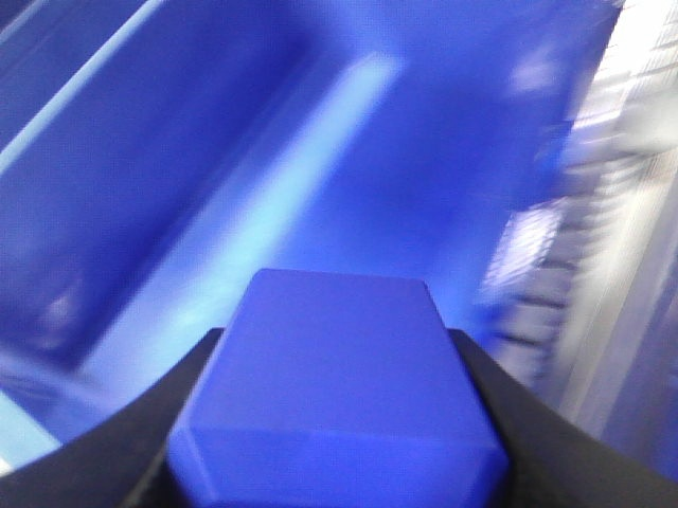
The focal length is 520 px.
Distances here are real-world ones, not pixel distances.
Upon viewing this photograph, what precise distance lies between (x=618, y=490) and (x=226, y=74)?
50.3cm

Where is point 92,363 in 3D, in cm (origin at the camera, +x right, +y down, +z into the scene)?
(-21.2, 10.9, 45.6)

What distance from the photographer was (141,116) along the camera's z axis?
0.446m

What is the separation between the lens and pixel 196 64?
0.474m

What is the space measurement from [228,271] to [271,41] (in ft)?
0.799

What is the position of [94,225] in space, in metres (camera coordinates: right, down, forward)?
(-0.205, -0.009, 0.443)

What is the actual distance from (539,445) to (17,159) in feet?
1.331

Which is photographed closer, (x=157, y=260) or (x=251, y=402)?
(x=251, y=402)

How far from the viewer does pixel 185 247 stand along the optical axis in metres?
0.501

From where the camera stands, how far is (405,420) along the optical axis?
77 mm

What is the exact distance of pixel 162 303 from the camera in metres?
0.472

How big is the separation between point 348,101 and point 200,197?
7.29 inches

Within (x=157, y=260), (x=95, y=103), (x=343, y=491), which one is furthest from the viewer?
(x=157, y=260)

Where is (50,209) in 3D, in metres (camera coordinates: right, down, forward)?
(-0.222, -0.021, 0.406)

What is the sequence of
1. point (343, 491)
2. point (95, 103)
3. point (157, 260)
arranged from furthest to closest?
point (157, 260) > point (95, 103) > point (343, 491)

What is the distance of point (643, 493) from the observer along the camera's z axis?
6.2cm

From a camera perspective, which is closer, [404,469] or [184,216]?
[404,469]

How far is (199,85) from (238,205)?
0.385 feet

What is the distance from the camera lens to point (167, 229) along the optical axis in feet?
1.677

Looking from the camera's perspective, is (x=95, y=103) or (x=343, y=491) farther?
(x=95, y=103)

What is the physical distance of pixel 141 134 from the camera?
17.79 inches

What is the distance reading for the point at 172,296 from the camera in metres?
0.474

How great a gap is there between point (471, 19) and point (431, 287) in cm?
23.8
